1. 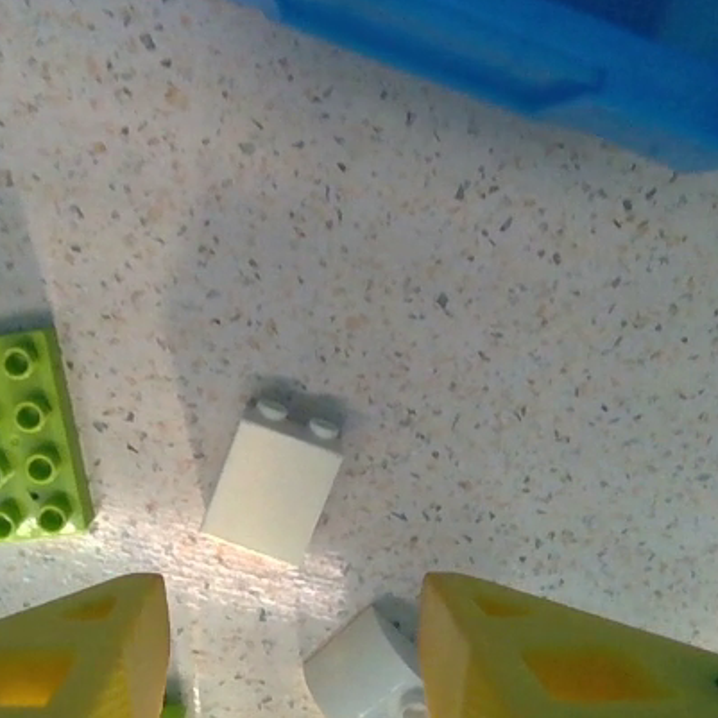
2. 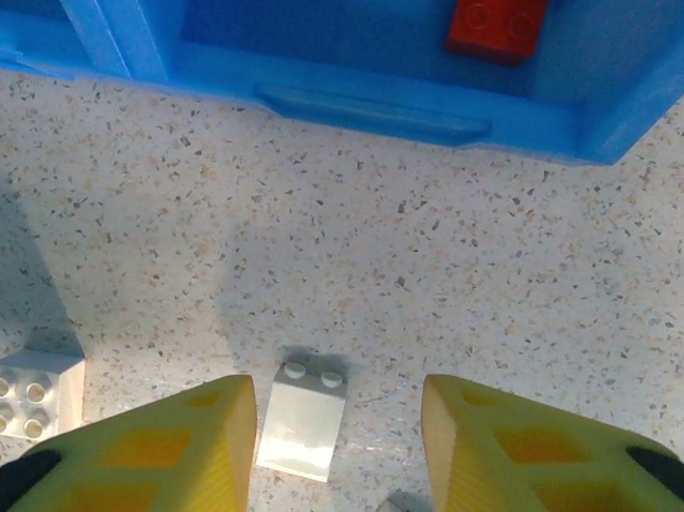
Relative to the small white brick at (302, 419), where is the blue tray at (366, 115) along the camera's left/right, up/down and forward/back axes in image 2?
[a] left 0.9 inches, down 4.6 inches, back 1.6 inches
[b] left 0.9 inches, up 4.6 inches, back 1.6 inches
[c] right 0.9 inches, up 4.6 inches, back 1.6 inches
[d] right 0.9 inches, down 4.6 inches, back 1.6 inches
c
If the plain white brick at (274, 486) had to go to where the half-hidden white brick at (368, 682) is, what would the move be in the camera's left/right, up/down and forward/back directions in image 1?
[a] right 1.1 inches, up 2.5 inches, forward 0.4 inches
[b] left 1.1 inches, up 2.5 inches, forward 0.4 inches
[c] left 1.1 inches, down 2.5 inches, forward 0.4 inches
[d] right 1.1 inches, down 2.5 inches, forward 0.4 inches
d
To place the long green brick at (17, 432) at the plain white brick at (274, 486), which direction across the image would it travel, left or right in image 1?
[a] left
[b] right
b
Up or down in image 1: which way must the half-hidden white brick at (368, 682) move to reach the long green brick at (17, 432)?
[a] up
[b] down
a
